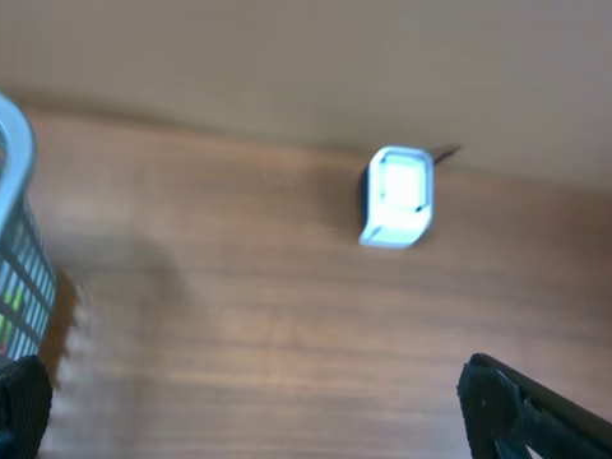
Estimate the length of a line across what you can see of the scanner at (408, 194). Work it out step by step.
Physical size ~ 14.9 cm
Endpoints: (407, 247), (409, 147)
Size in pixels = sqrt((409 - 407)**2 + (247 - 147)**2) = 100 px
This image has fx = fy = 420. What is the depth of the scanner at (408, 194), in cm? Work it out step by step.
Distance from the camera = focal length * physical size / size in pixels = 420 * 14.9 / 100 = 62.6 cm
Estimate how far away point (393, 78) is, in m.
0.56
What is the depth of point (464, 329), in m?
0.59
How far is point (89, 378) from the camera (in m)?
0.49
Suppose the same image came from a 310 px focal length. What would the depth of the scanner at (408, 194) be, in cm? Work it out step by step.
Distance from the camera = focal length * physical size / size in pixels = 310 * 14.9 / 100 = 46.2 cm
